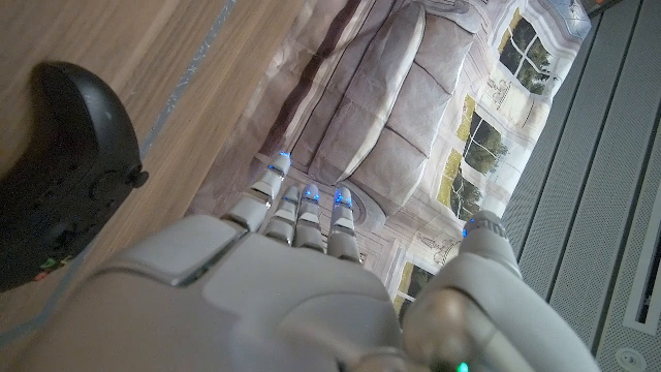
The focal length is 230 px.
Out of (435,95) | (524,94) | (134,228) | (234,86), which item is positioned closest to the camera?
(134,228)

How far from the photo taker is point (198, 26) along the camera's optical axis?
266 mm

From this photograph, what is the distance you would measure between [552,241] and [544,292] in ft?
0.864

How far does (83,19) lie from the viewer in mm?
156

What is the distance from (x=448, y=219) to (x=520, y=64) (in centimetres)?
58.6

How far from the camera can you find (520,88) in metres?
0.781

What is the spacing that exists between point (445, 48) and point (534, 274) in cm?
124.0

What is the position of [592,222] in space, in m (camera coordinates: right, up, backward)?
(1.257, -0.130, -1.120)

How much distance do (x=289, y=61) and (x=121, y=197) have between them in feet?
1.598

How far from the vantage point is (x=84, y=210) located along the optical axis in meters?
0.176

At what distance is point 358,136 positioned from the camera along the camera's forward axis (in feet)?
1.804

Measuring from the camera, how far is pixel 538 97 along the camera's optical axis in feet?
2.573

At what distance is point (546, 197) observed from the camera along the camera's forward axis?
1.357 m

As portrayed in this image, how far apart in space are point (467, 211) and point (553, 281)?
33.98 inches

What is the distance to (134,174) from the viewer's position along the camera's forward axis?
8.25 inches

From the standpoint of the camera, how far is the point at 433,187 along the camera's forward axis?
599mm

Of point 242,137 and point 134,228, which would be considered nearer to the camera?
point 134,228

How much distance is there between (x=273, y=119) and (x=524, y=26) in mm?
906

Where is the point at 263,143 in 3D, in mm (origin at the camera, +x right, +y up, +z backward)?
(-165, 109, -533)

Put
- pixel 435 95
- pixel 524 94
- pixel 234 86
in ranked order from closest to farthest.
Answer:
pixel 234 86 → pixel 435 95 → pixel 524 94

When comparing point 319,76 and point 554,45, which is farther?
point 554,45

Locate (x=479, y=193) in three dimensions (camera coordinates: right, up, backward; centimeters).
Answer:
(46.5, 0.0, -73.7)

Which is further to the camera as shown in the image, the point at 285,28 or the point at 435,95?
the point at 435,95
